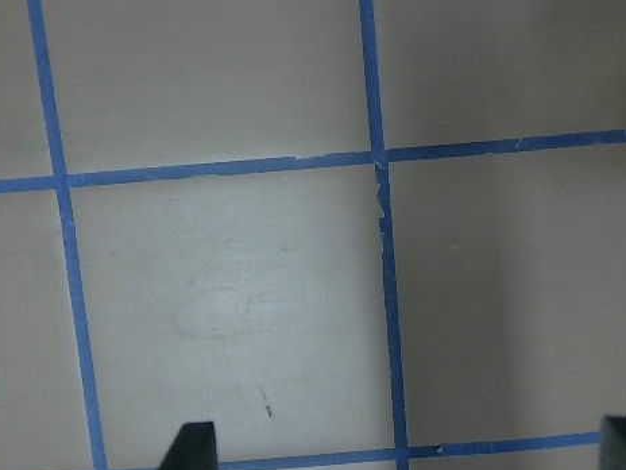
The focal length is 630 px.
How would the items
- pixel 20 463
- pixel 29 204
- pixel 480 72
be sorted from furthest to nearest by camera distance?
pixel 20 463
pixel 29 204
pixel 480 72

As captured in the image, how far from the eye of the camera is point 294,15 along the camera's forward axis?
1.479 ft

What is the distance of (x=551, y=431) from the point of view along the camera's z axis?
0.50 meters

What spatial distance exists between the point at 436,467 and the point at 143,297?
270 mm

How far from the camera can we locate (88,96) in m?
0.47

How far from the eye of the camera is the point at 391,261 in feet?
1.58

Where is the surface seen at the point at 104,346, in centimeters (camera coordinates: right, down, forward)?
(-16.2, 8.7, 50.5)

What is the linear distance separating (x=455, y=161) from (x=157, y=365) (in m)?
0.28

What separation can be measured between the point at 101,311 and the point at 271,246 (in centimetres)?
14.2

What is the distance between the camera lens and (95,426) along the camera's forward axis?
1.697ft

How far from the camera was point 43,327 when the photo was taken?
50.4 cm

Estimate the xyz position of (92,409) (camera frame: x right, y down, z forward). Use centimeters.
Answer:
(-17.4, 13.8, 51.5)

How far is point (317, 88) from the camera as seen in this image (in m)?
0.46

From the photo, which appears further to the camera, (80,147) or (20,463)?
(20,463)

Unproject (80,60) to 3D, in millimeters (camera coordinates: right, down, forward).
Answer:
(-170, -128, 465)

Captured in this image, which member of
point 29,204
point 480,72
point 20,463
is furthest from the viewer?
point 20,463

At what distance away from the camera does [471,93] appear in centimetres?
45.4

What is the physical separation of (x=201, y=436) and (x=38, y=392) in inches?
16.82

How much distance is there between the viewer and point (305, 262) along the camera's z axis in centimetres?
48.4

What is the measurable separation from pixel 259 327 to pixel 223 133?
152 mm

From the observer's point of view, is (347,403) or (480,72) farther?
(347,403)

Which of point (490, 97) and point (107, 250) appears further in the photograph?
point (107, 250)

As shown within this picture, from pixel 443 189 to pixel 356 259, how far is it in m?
0.09
